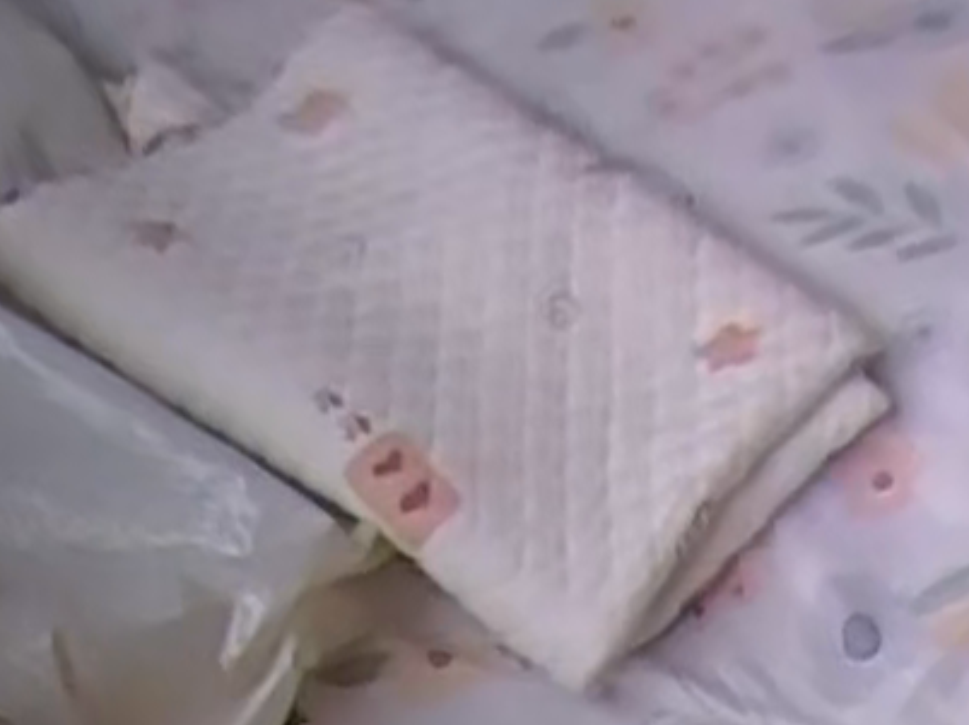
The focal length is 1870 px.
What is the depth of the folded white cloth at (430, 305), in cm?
71.1
